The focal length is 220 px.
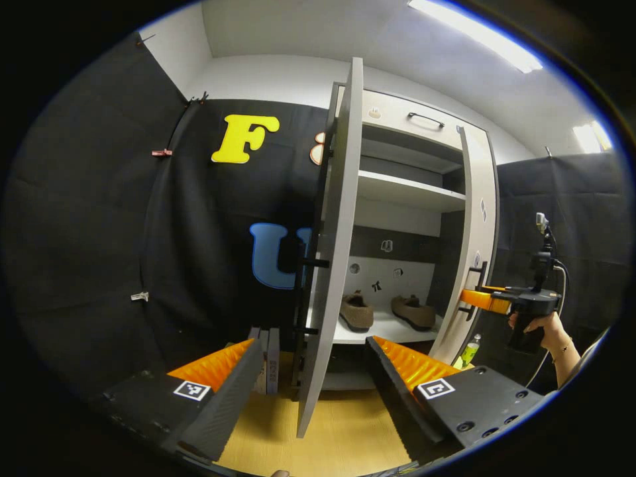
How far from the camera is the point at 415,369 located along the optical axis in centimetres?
8.6

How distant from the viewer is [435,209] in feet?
2.327

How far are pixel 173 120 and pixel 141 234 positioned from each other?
64.1cm

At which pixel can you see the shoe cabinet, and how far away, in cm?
[413,198], 61.6 cm

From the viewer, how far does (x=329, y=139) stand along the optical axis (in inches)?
17.23

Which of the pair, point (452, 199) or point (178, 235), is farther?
point (178, 235)

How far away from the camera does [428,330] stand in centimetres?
51.7

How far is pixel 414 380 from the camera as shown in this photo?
75 mm

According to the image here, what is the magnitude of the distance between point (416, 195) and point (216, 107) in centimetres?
101.5

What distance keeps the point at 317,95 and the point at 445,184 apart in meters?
0.853

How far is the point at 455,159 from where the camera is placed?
54.8 centimetres

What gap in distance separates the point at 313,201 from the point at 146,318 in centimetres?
101.9

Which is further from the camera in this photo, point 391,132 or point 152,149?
point 152,149

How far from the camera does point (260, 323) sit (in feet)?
2.867

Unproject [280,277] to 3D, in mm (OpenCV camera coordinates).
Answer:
(-163, 195, 896)

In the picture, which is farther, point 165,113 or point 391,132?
point 165,113

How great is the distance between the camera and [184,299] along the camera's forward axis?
30.48 inches

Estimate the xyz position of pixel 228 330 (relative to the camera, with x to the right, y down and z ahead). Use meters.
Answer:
(-0.413, 0.487, 0.836)
